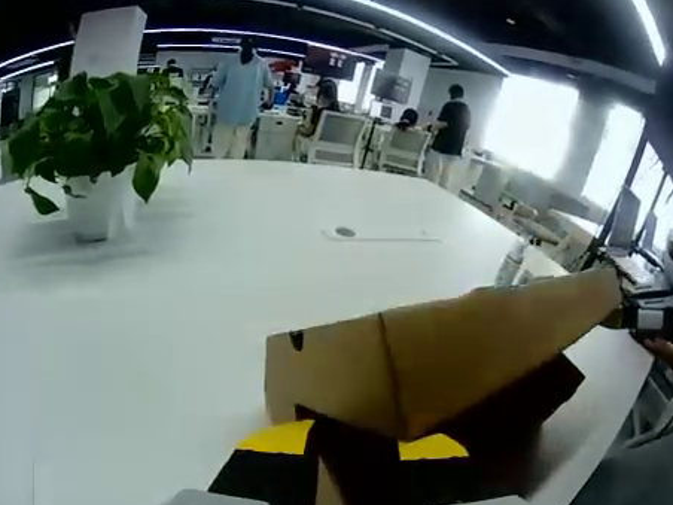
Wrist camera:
Q: Estimate the real-world distance between the potted plant at (101, 145) and the white counter at (88, 324).
A: 24.4 cm
Q: How far from the camera would you say the potted plant at (101, 145) is?
A: 33.6 cm
Q: Okay, point (259, 113) versus the white counter at (88, 324): which one's closer to the camera?
A: the white counter at (88, 324)
Q: What distance separates point (142, 224) from the camera?
A: 51.9 cm
Q: Give me the depth of point (428, 167).
A: 342.9 cm
Q: Which of point (234, 291) or point (550, 194) is the shorter distance from the camera?
A: point (234, 291)
Q: By how much does the camera's distance to point (396, 164) exceed its distance to point (115, 206)?
A: 283.9 cm
